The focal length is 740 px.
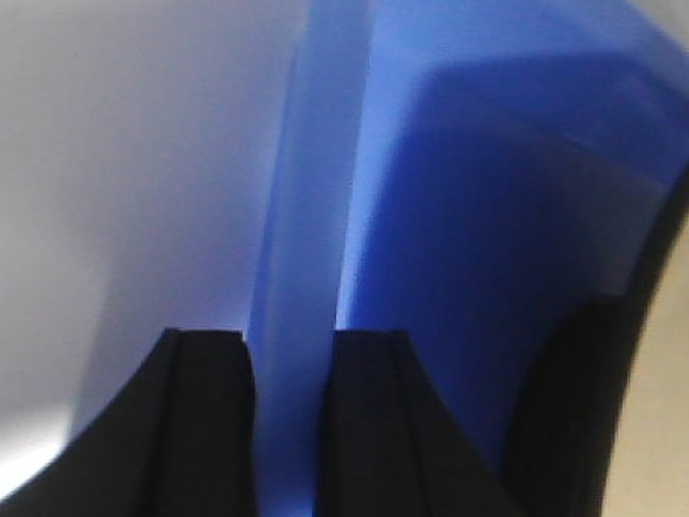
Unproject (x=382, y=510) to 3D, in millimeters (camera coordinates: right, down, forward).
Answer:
(4, 24, 76)

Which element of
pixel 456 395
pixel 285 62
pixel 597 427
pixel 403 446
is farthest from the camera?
pixel 456 395

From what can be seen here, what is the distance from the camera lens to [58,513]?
6.8 cm

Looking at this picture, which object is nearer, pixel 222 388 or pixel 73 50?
pixel 222 388

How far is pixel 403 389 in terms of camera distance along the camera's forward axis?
0.312 feet

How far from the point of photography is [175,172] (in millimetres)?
148

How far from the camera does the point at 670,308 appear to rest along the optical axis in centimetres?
19.5

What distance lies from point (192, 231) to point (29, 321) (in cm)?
3.7

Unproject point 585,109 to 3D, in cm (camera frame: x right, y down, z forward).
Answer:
(6.3, -4.0, 20.0)

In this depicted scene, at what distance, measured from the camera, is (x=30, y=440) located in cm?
13.3

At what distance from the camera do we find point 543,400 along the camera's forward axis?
0.668ft

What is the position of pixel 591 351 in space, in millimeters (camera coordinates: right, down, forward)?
(64, 24, 204)

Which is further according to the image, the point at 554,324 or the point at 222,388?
the point at 554,324

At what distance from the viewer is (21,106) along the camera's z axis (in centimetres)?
12.7

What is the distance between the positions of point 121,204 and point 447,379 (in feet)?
0.321

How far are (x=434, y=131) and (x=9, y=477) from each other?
12.1 centimetres

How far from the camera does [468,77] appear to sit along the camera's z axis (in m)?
0.183

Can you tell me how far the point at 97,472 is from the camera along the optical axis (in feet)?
0.243

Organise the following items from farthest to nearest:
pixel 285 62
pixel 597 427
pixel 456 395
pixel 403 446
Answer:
pixel 456 395, pixel 285 62, pixel 597 427, pixel 403 446

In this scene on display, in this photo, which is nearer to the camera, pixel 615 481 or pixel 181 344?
pixel 181 344

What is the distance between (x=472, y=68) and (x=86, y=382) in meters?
0.112

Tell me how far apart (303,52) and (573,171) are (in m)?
0.132

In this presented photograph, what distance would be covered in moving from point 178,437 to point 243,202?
0.259 ft
